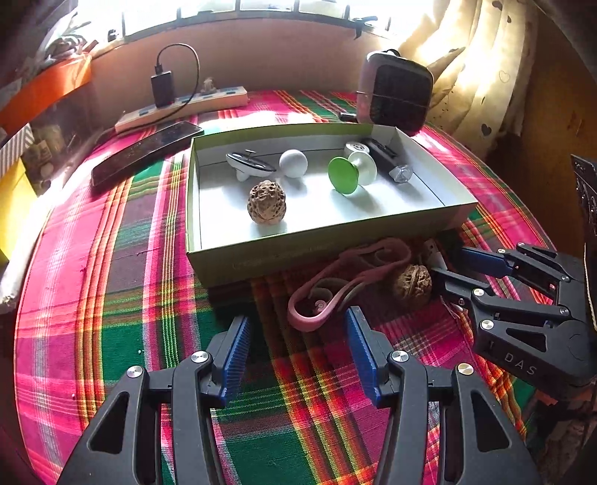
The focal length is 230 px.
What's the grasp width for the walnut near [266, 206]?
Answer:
2.5 cm
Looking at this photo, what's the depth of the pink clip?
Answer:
13.4 cm
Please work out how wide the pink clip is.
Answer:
2.4 cm
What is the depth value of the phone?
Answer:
23.4 cm
